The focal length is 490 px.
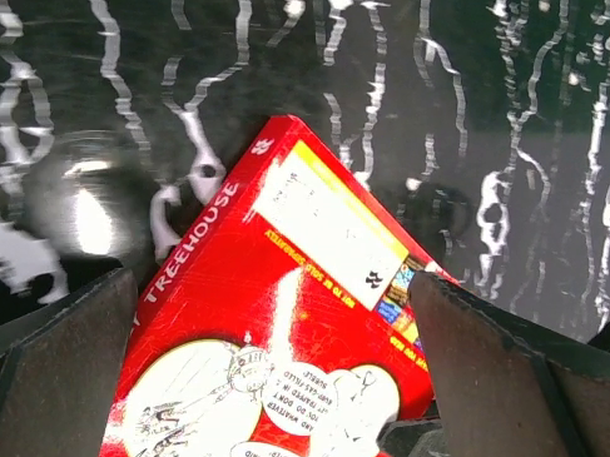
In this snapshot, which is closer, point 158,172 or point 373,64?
point 158,172

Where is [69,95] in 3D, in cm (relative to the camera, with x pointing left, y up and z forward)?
(6.6, 3.7, 13.3)

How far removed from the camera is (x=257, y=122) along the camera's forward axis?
0.553 ft

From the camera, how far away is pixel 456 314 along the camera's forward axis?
0.385 feet

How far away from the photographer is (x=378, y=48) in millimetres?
195

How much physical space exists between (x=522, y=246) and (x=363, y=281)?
0.134m

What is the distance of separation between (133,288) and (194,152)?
4.7cm

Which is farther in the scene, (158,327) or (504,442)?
(158,327)

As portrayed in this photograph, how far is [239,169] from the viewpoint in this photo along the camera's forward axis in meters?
0.162

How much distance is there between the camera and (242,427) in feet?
0.531

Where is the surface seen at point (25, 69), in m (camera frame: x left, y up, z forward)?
(0.075, 0.043, 0.126)

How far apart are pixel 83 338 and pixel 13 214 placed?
0.162 ft

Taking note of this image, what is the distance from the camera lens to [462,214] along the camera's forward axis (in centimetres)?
24.0

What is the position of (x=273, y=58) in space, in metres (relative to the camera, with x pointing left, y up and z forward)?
(0.011, 0.059, 0.169)

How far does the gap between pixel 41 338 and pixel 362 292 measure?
4.65 inches

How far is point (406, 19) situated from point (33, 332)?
179 millimetres

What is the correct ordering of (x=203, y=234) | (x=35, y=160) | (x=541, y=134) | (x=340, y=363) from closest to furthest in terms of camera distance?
(x=35, y=160)
(x=203, y=234)
(x=340, y=363)
(x=541, y=134)

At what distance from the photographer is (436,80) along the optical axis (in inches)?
8.51

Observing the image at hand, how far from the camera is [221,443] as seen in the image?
0.519 ft

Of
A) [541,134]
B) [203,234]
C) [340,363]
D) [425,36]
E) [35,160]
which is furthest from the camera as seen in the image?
[541,134]

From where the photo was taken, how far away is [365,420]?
195mm

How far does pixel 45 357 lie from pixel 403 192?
0.161 m

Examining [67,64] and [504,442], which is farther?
[67,64]
